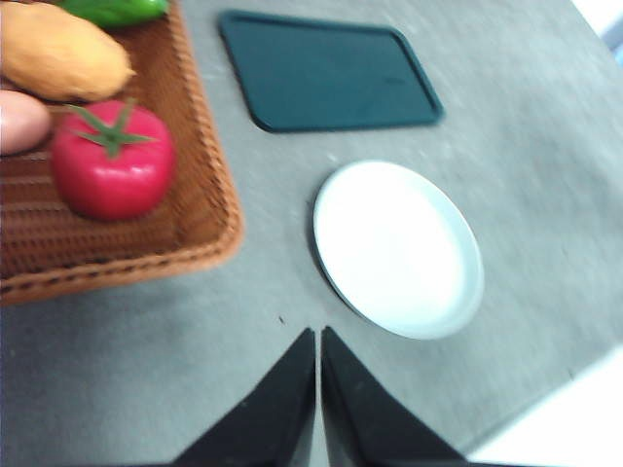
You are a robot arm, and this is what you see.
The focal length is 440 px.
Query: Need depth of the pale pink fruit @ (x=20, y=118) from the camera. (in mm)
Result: 301 mm
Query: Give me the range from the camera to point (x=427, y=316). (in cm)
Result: 42 cm
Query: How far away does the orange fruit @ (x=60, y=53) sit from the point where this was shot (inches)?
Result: 12 in
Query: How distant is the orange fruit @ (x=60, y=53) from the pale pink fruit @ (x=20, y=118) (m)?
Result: 0.05 m
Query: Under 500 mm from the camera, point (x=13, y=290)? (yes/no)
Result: yes
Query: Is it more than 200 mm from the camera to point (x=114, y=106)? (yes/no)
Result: yes
